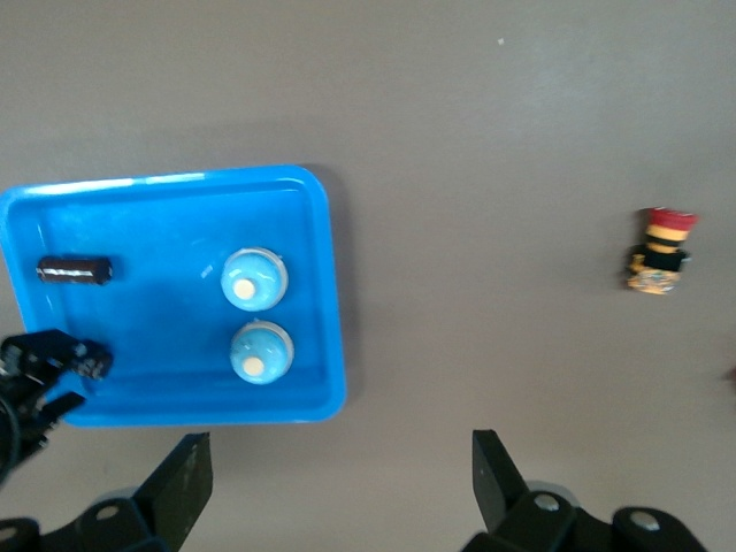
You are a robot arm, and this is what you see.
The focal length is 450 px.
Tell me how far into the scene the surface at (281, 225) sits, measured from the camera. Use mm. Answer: 445mm
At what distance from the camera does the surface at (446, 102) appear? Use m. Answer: 0.408m
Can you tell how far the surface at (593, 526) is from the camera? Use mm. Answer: 103mm
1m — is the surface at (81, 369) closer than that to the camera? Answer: yep
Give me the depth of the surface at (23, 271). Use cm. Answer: 45.3cm
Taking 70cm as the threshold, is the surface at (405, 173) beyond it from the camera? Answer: nope
